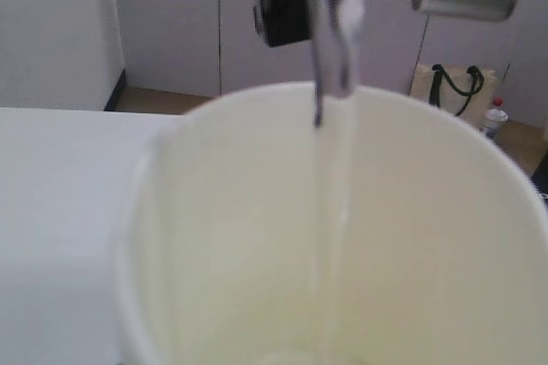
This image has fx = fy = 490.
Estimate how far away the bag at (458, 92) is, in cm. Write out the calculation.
Physical span ≈ 32.3 cm
Edges: (413, 81), (490, 100)
Span in the image = sqrt((490 - 413)^2 + (100 - 81)^2) = 79 px
Distance from the camera = focal length * physical span / span in the image = 490 * 32.3 / 79 = 200.3 cm
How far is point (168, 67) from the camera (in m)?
1.818
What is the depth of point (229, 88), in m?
1.862
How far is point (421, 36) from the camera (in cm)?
187.7
